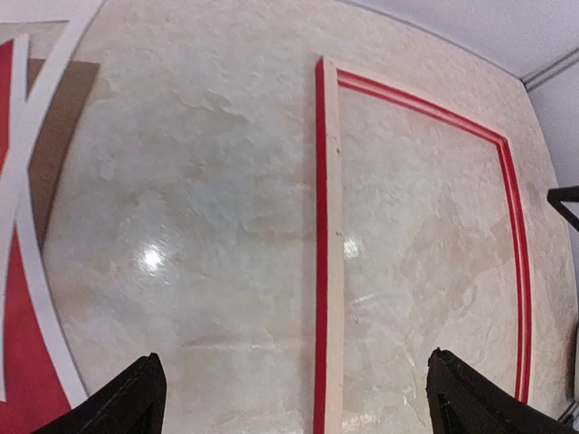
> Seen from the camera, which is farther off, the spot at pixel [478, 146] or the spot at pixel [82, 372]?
For the spot at pixel [478, 146] versus the spot at pixel [82, 372], the deeper object is the spot at pixel [478, 146].
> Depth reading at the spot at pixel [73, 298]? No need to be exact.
The depth at the spot at pixel [73, 298] is 19 cm.
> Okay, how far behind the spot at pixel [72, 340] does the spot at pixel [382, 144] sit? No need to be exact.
The distance from the camera to the spot at pixel [382, 144] exceeds that to the spot at pixel [72, 340] by 14 cm.
